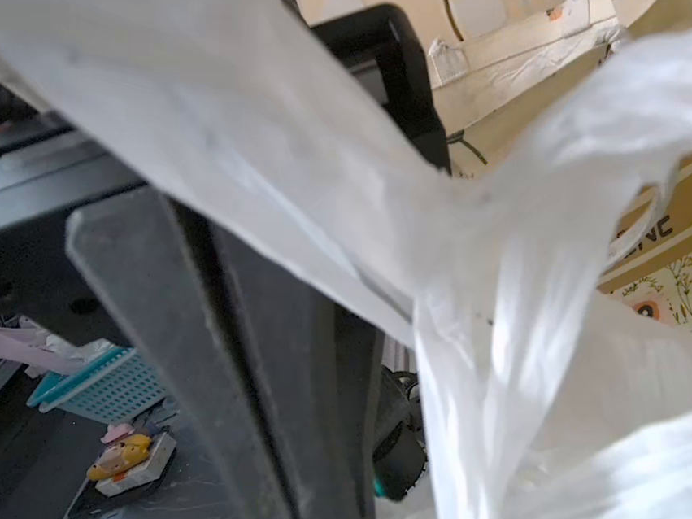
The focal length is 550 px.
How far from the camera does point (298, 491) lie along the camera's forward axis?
0.319 ft

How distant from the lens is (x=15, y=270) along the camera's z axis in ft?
0.402

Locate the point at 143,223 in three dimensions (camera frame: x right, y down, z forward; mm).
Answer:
(-33, -5, 108)

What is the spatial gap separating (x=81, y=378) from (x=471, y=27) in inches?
28.60

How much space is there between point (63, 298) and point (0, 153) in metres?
0.029

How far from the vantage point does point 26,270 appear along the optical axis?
12.3cm

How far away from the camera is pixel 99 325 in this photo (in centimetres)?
14.5

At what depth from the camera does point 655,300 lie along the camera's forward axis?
0.481 m

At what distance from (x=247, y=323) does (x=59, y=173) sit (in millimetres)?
46

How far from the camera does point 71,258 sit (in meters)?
0.112

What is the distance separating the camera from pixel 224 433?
101mm

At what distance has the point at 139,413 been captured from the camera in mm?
979

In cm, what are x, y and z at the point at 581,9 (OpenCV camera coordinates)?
(22.0, -21.9, 48.4)

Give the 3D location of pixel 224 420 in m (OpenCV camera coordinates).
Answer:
(-0.019, 0.026, 0.101)

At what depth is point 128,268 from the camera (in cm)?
10.8

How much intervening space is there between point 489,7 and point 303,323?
616mm
